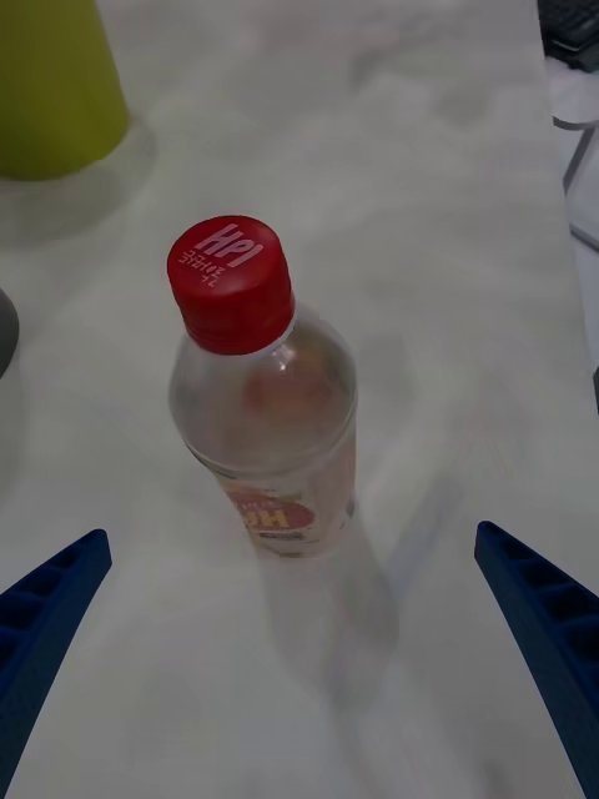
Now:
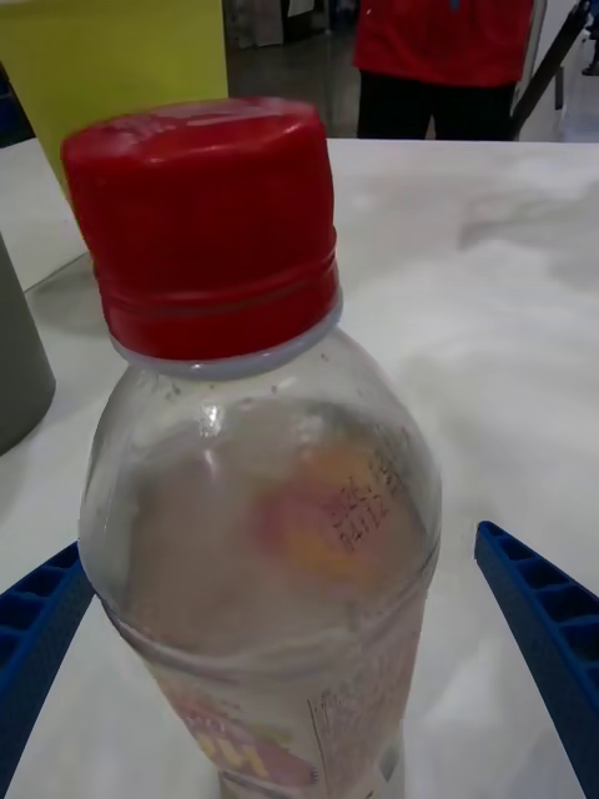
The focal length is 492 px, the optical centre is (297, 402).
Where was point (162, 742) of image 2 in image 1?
[210, 536]
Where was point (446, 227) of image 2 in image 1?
[334, 64]
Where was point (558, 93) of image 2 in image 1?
out of view
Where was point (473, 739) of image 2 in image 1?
[398, 487]
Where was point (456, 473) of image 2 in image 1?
[370, 319]
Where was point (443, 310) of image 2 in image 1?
[343, 166]
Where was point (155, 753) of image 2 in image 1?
[207, 543]
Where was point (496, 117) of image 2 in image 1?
out of view
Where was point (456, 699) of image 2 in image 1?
[385, 469]
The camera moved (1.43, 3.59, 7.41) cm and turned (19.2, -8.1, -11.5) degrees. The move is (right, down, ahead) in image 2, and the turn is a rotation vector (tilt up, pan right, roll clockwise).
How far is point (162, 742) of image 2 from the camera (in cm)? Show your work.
Match in image 1: (210, 536)
Lens distortion: small
Without the rotation = (210, 536) rotated by (-19.2, 8.1, 11.5) degrees = (226, 716)
Parallax in x = 226 - 162 = 64 px
Pixels from centre = 226 - 297 = -71 px
Depth = (focal length · move right - pixels from centre · move ahead) / parallax = (492 · 1.43 - (-71) · 7.41) / 64 = (703.56 - (-526.11)) / 64 = 1229.67 / 64 = 19.2 cm
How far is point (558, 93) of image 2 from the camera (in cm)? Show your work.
Match in image 1: out of view, so can't triangulate
Estimated depth ≈ 201.0 cm
